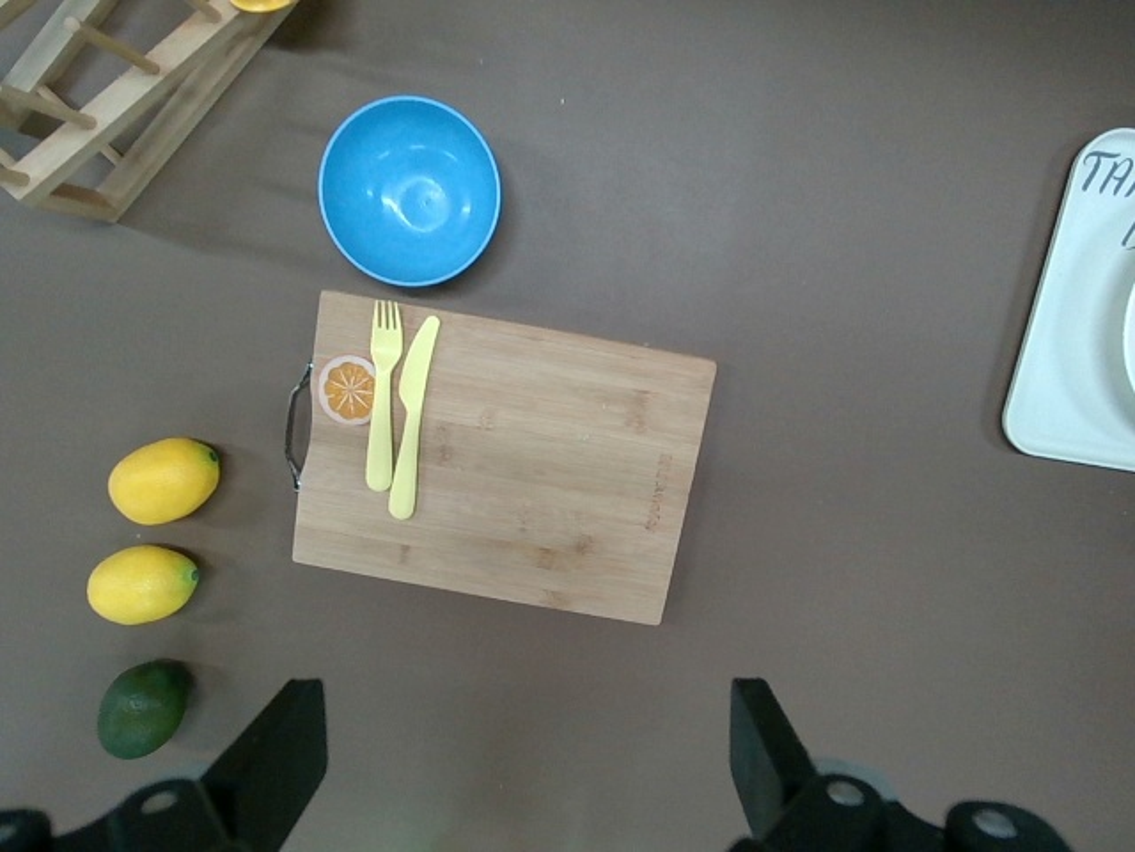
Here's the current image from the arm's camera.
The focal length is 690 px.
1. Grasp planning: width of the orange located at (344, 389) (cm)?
4.7 centimetres
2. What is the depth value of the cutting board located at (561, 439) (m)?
0.579 metres
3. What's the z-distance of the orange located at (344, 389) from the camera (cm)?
57.0 centimetres
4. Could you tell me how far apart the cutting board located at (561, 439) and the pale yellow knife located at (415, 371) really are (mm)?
132 millimetres
